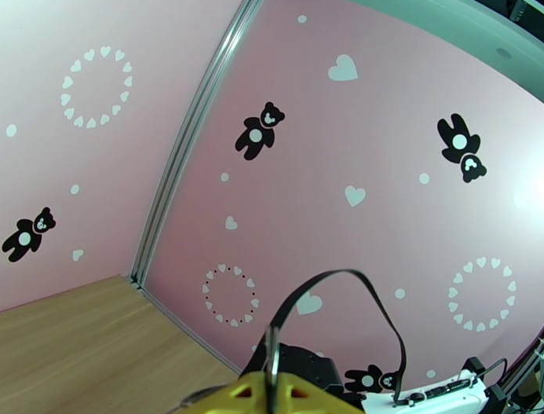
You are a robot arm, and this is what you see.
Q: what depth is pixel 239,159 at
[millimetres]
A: Roughly 805 millimetres from the viewpoint.
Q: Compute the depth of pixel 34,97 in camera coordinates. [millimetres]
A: Roughly 436 millimetres.
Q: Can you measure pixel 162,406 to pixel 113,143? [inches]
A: Straight line: 22.7 inches.
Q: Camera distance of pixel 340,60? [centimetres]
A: I'd say 68.7 centimetres.
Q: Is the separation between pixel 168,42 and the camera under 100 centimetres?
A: yes
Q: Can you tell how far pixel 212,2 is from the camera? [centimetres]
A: The camera is 67.7 centimetres from pixel 212,2.
